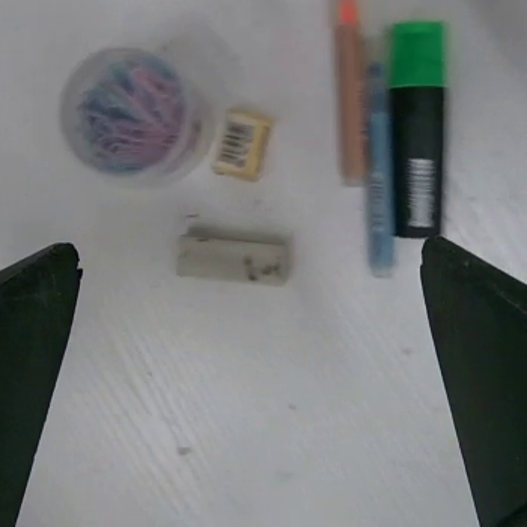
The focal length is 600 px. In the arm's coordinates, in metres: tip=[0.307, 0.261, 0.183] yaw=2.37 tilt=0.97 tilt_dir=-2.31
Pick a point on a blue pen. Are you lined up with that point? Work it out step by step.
Blue pen: at (380, 173)
Where the gripper would land if it went straight down: (276, 246)
Error right in the picture ≈ 0.051 m
Error up in the picture ≈ 0.034 m
Picture right, in the arm's axes = (cos(yaw), sin(yaw)) = (cos(2.37), sin(2.37)) = (-0.717, 0.697)
Picture up, in the arm's axes = (-sin(yaw), cos(yaw)) = (-0.697, -0.717)
Move = error right × picture right + error up × picture up = 0.051 × (-0.717, 0.697) + 0.034 × (-0.697, -0.717) = (-0.060, 0.011) m
New position = tip + move = (0.307, 0.261) + (-0.060, 0.011) = (0.247, 0.272) m
Length of the move = √((-0.060)² + 0.011²) = 0.061 m
Lined up (within 0.02 m)? 0.061 ≥ 0.02, so no
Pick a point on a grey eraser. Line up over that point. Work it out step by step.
Grey eraser: at (232, 253)
Where the gripper would land if it went straight down: (276, 246)
Error right in the picture ≈ -0.021 m
Error up in the picture ≈ -0.004 m
Picture right, in the arm's axes = (cos(yaw), sin(yaw)) = (cos(2.37), sin(2.37)) = (-0.717, 0.697)
Picture up, in the arm's axes = (-sin(yaw), cos(yaw)) = (-0.697, -0.717)
Move = error right × picture right + error up × picture up = -0.021 × (-0.717, 0.697) + (-0.004) × (-0.697, -0.717) = (0.018, -0.012) m
New position = tip + move = (0.307, 0.261) + (0.018, -0.012) = (0.325, 0.249) m
Length of the move = √(0.018² + (-0.012)²) = 0.022 m
Lined up before moving (within 0.02 m)? 0.022 ≥ 0.02, so no
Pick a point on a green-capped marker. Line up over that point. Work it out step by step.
Green-capped marker: at (417, 136)
Where the gripper would land if it went straight down: (276, 246)
Error right in the picture ≈ 0.069 m
Error up in the picture ≈ 0.051 m
Picture right, in the arm's axes = (cos(yaw), sin(yaw)) = (cos(2.37), sin(2.37)) = (-0.717, 0.697)
Picture up, in the arm's axes = (-sin(yaw), cos(yaw)) = (-0.697, -0.717)
Move = error right × picture right + error up × picture up = 0.069 × (-0.717, 0.697) + 0.051 × (-0.697, -0.717) = (-0.085, 0.012) m
New position = tip + move = (0.307, 0.261) + (-0.085, 0.012) = (0.222, 0.273) m
Length of the move = √((-0.085)² + 0.012²) = 0.086 m
Lined up before moving (within 0.02 m)? 0.086 ≥ 0.02, so no
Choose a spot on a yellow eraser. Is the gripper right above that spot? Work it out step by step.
Yellow eraser: at (241, 145)
Where the gripper would land if it went straight down: (276, 246)
Error right in the picture ≈ -0.016 m
Error up in the picture ≈ 0.049 m
Picture right, in the arm's axes = (cos(yaw), sin(yaw)) = (cos(2.37), sin(2.37)) = (-0.717, 0.697)
Picture up, in the arm's axes = (-sin(yaw), cos(yaw)) = (-0.697, -0.717)
Move = error right × picture right + error up × picture up = -0.016 × (-0.717, 0.697) + 0.049 × (-0.697, -0.717) = (-0.023, -0.046) m
New position = tip + move = (0.307, 0.261) + (-0.023, -0.046) = (0.284, 0.215) m
Length of the move = √((-0.023)² + (-0.046)²) = 0.051 m
Lined up (within 0.02 m)? 0.051 ≥ 0.02, so no
